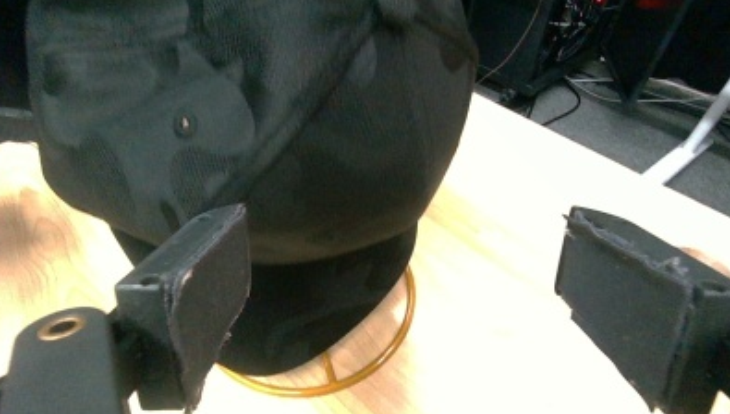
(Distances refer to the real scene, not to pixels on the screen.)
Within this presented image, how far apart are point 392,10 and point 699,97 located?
6.928 feet

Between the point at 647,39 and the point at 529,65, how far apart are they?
1.251 feet

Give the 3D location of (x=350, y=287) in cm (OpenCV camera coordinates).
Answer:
(-0.9, 5.2, 25.6)

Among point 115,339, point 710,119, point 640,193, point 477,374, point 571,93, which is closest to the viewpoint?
point 115,339

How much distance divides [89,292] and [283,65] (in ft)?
0.904

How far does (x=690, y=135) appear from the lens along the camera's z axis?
1377 mm

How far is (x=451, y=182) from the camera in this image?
394 mm

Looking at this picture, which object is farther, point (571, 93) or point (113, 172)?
point (571, 93)

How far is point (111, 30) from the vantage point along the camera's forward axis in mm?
140

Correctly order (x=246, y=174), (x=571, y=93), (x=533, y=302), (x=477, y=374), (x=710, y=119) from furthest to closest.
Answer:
1. (x=571, y=93)
2. (x=710, y=119)
3. (x=533, y=302)
4. (x=477, y=374)
5. (x=246, y=174)

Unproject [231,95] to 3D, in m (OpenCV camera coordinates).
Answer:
(-0.041, -0.034, 0.122)

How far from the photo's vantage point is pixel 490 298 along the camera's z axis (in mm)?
297

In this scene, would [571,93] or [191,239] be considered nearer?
[191,239]

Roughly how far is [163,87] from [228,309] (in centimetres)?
8.5

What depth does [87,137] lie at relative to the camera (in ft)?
0.450

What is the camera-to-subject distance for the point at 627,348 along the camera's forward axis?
0.076 m

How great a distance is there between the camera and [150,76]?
0.134 m

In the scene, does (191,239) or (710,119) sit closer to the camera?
(191,239)

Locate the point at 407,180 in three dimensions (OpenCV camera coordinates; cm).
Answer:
(1.5, -1.0, 14.4)

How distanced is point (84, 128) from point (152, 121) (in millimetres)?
29

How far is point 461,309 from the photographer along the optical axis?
290mm

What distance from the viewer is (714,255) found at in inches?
12.93

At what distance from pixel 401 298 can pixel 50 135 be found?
0.747ft
